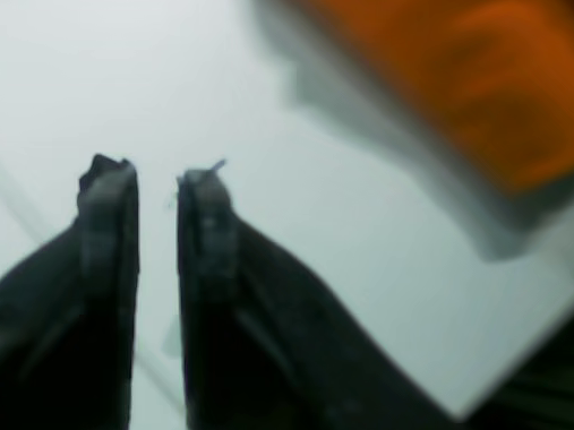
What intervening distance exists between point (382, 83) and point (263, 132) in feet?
0.140

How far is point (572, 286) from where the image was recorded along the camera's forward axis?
22.2 cm

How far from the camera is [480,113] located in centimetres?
20.2

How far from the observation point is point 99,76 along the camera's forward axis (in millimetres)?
180

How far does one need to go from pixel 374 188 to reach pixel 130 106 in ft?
0.263

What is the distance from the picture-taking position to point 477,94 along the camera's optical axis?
0.657 feet

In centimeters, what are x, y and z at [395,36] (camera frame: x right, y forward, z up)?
(3.0, 19.8, 5.3)

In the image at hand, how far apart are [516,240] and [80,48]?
0.151 meters

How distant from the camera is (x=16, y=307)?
75 millimetres

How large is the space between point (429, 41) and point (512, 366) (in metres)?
0.105

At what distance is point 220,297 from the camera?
0.267ft

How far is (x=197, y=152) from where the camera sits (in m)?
0.187

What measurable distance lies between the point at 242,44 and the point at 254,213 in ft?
0.173

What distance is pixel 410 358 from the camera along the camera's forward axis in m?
0.201

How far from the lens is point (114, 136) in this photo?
0.179 metres

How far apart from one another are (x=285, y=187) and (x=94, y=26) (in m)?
0.076

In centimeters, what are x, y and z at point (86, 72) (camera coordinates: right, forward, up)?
(-6.0, 17.9, 4.3)

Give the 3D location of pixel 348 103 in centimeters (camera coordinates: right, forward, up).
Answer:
(1.8, 20.5, 3.5)
